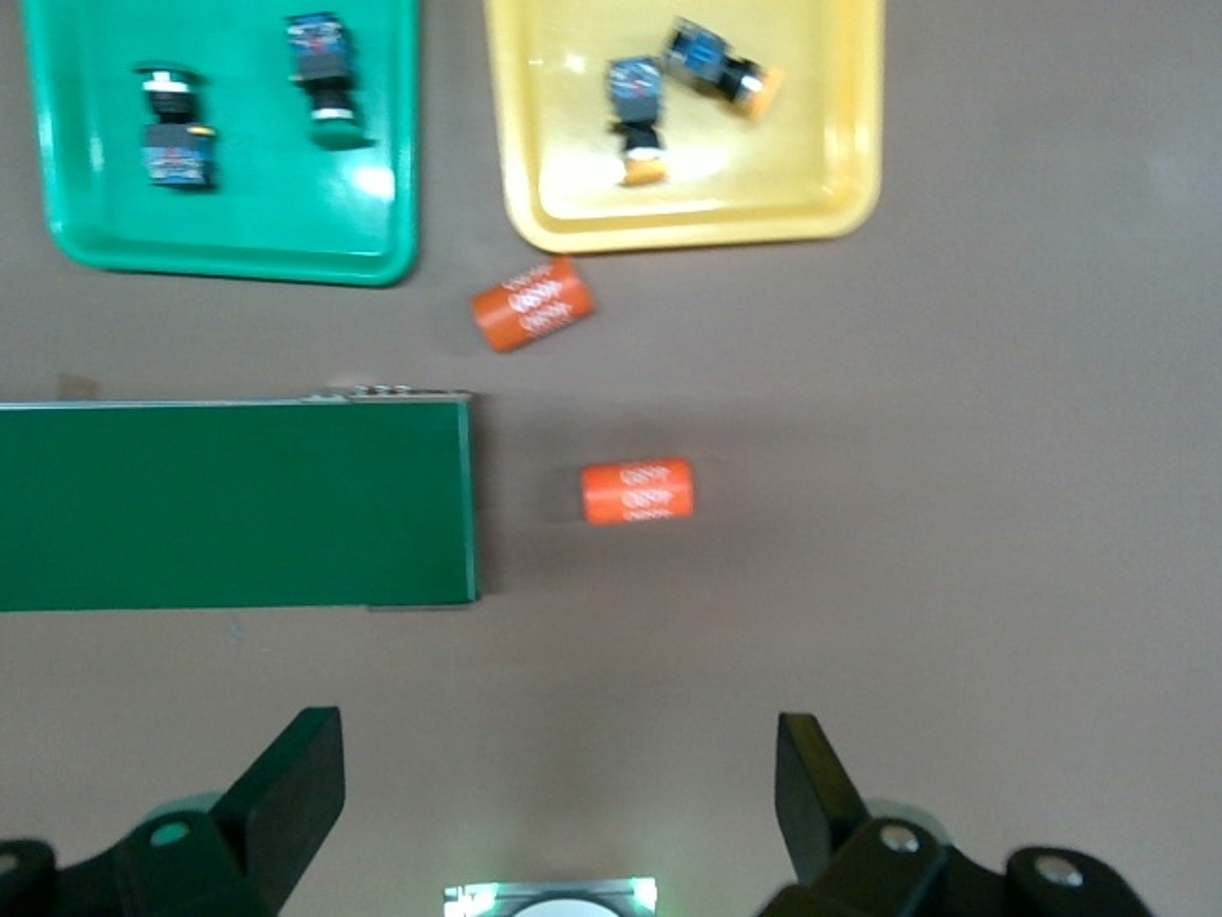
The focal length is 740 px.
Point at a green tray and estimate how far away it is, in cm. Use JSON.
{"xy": [230, 241], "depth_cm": 54.1}
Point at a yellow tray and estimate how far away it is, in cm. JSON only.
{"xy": [766, 190], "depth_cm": 54.9}
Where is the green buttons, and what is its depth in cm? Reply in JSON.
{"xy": [174, 130], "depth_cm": 50.5}
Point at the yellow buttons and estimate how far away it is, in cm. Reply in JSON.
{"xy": [636, 115], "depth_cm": 50.9}
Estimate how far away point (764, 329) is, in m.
0.573
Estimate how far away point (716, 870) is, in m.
0.691
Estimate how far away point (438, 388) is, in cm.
57.5
